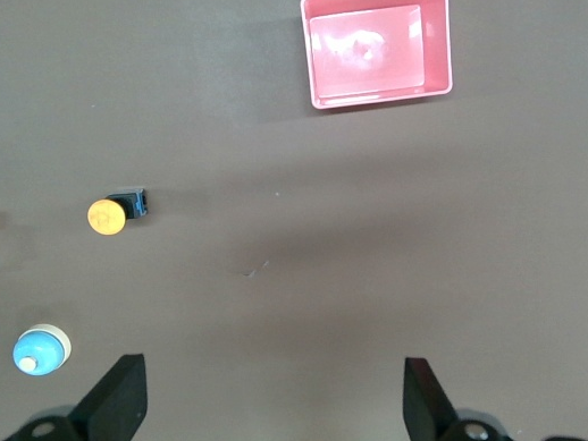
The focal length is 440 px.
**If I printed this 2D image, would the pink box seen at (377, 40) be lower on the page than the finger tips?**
No

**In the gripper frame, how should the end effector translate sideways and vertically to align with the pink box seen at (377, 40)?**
9.3 centimeters to the right and 21.1 centimeters up

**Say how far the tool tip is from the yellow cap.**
Around 36.4 centimeters

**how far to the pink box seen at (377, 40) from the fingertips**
Around 42.6 centimeters

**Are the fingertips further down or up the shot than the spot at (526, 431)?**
Up

